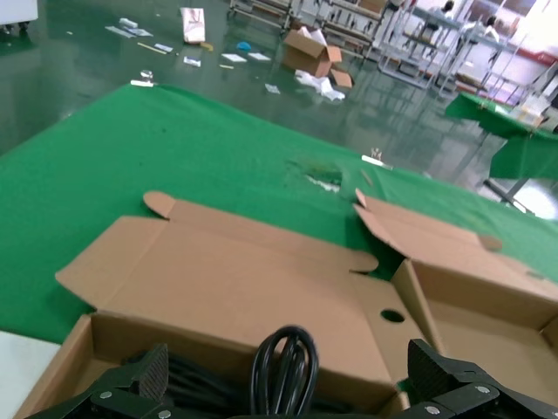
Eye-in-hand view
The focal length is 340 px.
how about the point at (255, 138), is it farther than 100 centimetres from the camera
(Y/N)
N
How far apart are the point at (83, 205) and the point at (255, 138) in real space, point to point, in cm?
35.7 centimetres
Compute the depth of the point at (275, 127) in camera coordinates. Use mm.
739 millimetres
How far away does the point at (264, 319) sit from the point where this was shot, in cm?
29.1 centimetres
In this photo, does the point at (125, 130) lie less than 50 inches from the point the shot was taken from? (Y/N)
Y
